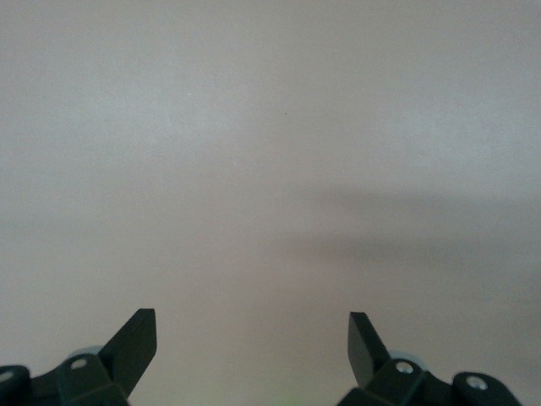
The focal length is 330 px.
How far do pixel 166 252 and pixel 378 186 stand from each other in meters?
0.401

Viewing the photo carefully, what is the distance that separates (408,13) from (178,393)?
815mm

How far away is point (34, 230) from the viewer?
1.933 ft

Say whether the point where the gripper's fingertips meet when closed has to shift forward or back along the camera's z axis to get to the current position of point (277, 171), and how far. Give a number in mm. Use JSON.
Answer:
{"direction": "forward", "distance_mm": 414}

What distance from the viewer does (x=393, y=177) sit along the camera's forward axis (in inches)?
22.96

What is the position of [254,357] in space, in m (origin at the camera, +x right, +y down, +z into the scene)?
(-0.038, 0.295, 0.639)

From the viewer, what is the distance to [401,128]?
1.866 ft

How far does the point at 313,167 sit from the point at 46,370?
2.133 feet

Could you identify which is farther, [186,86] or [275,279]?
[275,279]

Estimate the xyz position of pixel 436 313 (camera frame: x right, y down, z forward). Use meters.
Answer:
(0.316, 0.206, 0.630)

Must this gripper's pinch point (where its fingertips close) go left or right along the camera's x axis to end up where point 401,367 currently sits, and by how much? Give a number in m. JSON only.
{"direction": "right", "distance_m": 0.052}

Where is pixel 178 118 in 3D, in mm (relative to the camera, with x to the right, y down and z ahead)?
(-162, -150, 560)

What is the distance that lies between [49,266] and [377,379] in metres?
0.673

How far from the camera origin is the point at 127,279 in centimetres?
60.8

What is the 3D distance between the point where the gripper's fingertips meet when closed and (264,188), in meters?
0.429

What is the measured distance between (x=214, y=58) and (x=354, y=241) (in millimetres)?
402

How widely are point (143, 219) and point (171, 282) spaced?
129mm

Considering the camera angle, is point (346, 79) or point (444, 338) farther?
point (444, 338)

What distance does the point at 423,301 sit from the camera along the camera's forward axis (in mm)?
625

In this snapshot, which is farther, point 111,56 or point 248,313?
point 248,313

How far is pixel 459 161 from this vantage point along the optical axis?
0.581 m

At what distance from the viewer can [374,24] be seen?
0.538 m

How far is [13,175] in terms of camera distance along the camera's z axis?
0.572 meters

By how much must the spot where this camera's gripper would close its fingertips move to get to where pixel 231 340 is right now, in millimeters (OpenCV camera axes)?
(-71, 197, 468)

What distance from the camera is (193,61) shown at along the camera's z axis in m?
0.544
